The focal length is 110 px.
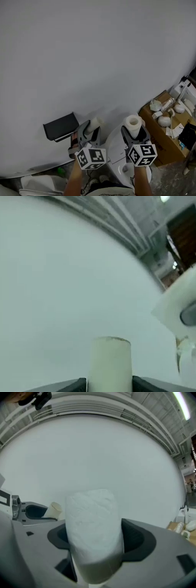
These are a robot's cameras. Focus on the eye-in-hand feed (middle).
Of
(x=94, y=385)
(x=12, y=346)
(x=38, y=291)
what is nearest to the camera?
(x=94, y=385)

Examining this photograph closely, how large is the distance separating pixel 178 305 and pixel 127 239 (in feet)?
8.593

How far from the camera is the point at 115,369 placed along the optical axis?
0.087m

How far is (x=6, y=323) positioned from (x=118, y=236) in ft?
7.795

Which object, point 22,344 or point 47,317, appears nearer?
point 22,344

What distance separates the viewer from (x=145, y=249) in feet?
10.312

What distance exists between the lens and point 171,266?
4.195 m

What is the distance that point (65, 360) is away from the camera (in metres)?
0.197

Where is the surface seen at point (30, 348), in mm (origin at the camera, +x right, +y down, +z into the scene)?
(-128, 95, 171)

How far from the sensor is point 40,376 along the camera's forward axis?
14.5 cm

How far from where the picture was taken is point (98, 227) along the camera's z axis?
167.4 centimetres

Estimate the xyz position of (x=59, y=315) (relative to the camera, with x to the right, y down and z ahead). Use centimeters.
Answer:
(-9.8, 5.2, 26.6)

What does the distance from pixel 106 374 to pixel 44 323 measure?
0.629ft

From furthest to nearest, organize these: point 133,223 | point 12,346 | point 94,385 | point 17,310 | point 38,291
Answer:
point 133,223
point 38,291
point 17,310
point 12,346
point 94,385

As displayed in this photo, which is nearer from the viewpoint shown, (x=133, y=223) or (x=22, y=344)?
(x=22, y=344)

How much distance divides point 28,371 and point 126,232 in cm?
253.6

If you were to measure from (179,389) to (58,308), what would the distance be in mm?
287

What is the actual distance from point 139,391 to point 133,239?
2.864 meters

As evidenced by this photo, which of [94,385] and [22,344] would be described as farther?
[22,344]

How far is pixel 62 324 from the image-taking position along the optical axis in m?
0.255

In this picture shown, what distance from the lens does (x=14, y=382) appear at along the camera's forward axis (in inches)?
4.46

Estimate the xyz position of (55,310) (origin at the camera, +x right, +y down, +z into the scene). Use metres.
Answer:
(-0.108, 0.038, 0.271)

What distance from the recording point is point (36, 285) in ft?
0.924
